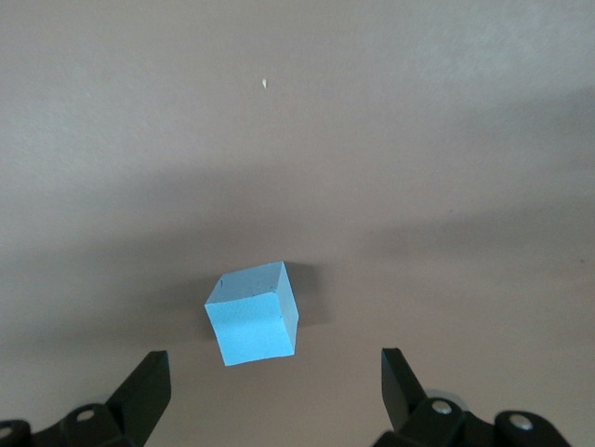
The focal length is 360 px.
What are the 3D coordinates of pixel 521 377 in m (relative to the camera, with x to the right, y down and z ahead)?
(0.217, 0.149, 0.349)

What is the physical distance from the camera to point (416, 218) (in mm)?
310

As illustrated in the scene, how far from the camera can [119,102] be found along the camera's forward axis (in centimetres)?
29.6

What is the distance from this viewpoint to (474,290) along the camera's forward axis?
0.326 meters

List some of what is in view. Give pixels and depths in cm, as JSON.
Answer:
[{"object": "blue block", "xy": [254, 315], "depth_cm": 27.8}]

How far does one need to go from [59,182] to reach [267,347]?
235mm

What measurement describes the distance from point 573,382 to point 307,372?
259 mm

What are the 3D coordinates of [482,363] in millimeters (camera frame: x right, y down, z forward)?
(177, 135, 347)

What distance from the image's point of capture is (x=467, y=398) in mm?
359

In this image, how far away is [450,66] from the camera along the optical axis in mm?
275

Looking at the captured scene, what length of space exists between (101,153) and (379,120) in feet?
0.779

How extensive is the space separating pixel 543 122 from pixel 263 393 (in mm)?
356

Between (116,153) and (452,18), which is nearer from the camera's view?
(452,18)

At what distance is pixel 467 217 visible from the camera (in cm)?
30.8

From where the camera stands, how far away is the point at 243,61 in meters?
0.282

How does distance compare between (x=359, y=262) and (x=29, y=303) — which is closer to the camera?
(x=359, y=262)

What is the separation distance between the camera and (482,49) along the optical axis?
271 mm

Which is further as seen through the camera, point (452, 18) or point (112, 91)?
point (112, 91)
